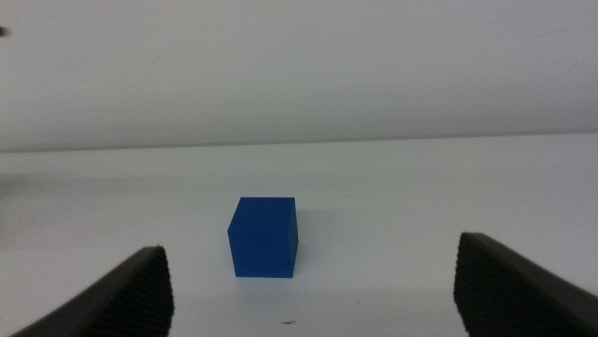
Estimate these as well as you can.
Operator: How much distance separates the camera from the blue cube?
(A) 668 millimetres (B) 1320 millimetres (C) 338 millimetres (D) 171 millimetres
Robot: (C) 338 millimetres
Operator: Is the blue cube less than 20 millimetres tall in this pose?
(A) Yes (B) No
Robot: (B) No
